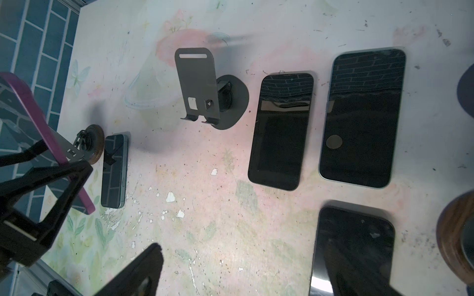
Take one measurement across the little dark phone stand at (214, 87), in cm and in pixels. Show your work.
Actual size ≈ 9.9 cm
Edges: (181, 91), (244, 84)
Apparent size = √((244 − 181)² + (91 − 84)²) = 63 px
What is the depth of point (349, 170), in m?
0.19
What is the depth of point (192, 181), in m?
0.29
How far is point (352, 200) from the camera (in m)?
0.20
